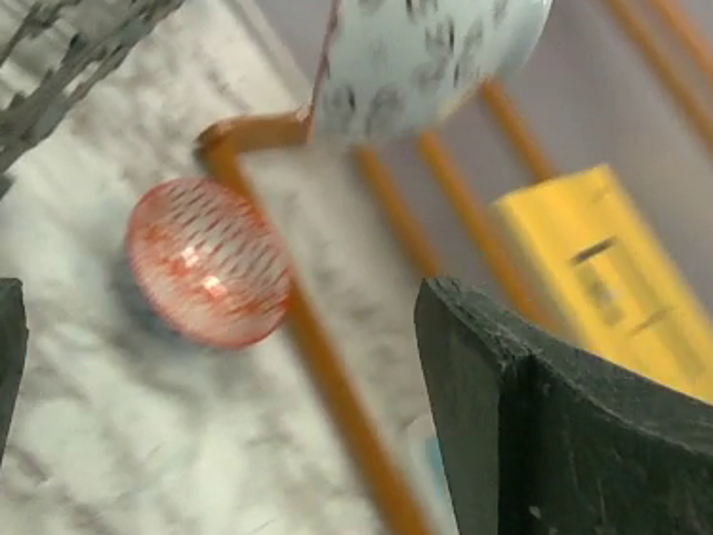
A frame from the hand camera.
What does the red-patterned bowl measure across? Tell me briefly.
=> About 9.5 cm across.
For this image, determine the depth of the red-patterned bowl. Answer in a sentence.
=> I'd estimate 52.6 cm.
